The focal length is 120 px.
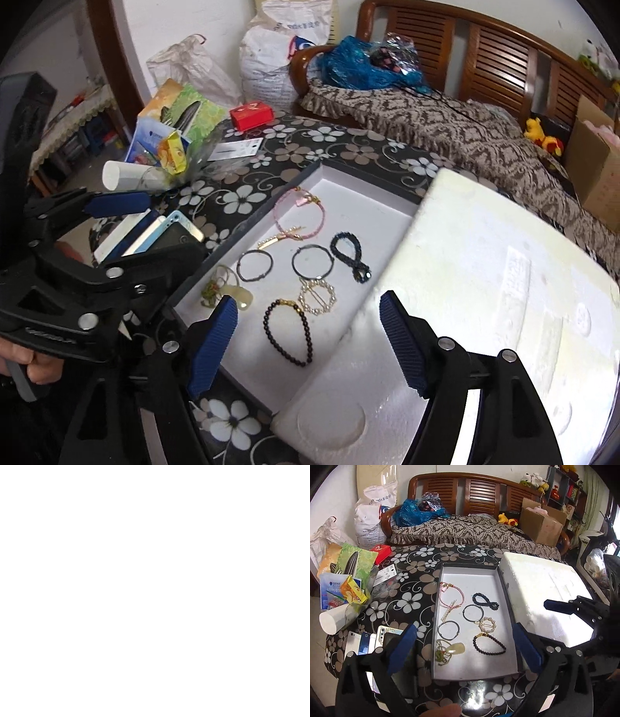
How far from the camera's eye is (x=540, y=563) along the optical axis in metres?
0.29

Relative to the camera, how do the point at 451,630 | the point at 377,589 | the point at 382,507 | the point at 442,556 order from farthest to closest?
the point at 382,507, the point at 442,556, the point at 377,589, the point at 451,630

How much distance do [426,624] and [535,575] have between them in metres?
0.29

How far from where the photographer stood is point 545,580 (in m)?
0.25

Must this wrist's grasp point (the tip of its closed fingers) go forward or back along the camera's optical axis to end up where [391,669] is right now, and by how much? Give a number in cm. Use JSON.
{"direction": "back", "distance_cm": 7.4}

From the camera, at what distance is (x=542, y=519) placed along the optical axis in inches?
26.55

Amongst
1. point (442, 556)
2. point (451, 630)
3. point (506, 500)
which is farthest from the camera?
point (506, 500)

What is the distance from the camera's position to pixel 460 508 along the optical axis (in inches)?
43.64

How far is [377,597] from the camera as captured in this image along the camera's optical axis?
0.29 meters

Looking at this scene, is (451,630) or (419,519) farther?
(419,519)

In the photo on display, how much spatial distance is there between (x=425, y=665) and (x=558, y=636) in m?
0.27

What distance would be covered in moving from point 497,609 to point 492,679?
0.17 meters

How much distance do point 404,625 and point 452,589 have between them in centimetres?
16.1

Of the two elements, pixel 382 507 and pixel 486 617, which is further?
pixel 382 507

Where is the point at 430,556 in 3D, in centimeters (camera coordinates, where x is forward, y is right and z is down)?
(41.9, -12.2, -13.4)

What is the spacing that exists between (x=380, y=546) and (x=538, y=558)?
2.015ft

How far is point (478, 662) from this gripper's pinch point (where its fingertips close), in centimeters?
14.4

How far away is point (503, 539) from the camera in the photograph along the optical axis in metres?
0.78

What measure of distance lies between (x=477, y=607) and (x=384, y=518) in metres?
0.95

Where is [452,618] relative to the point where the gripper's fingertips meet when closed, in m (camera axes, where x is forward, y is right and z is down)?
(0.144, -0.025, 0.027)

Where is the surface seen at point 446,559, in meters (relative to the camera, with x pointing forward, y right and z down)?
(0.414, -0.059, -0.117)

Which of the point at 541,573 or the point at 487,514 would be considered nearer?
the point at 541,573

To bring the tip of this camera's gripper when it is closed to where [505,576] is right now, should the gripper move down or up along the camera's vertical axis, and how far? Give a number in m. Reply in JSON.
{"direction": "up", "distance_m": 0.077}

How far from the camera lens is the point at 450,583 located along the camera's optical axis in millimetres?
342

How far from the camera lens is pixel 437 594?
0.890ft

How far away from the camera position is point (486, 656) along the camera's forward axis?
22.5 cm

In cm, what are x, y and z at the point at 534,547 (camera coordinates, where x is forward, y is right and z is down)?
(79.8, 57.8, -36.5)
